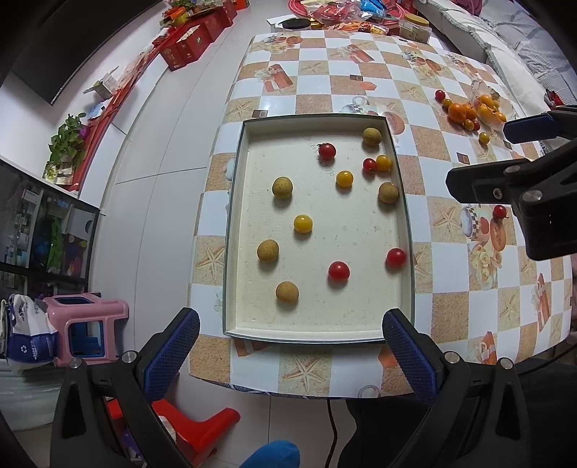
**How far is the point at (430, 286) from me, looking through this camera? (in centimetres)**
23.8 cm

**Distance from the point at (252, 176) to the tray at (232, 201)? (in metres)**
0.058 m

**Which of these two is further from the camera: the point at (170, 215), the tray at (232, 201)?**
the point at (170, 215)

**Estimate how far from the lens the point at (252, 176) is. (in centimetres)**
29.7 cm

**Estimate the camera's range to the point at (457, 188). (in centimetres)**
8.7 cm

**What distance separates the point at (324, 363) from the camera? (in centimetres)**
23.3 cm

